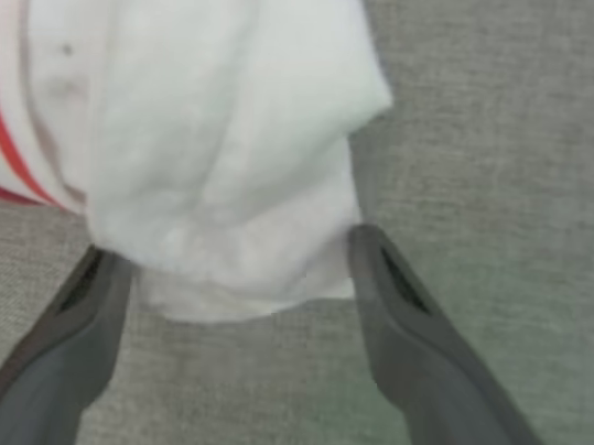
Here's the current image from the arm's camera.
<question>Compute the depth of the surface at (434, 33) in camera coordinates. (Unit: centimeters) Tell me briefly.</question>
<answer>It's roughly 12.2 cm from the lens.</answer>
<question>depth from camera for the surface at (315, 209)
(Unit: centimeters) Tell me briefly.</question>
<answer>Roughly 9.9 cm.</answer>
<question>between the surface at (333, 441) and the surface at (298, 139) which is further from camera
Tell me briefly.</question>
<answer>Farther: the surface at (333, 441)</answer>
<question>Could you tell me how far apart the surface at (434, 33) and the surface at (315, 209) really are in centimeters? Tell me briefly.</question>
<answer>~5.3 cm</answer>
